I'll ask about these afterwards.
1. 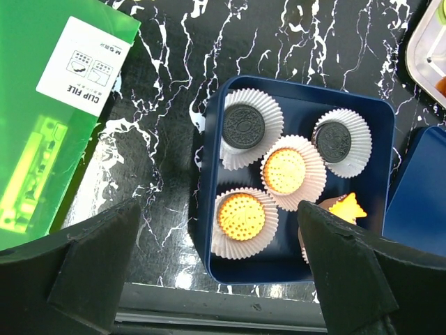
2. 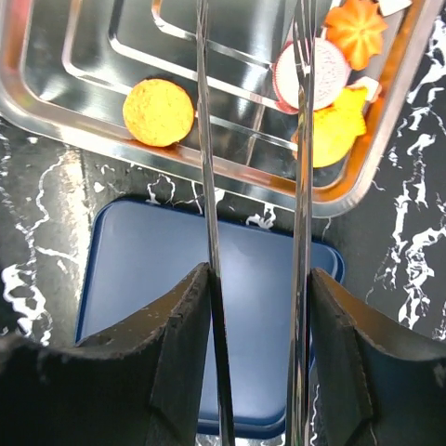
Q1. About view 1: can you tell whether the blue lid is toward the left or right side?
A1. right

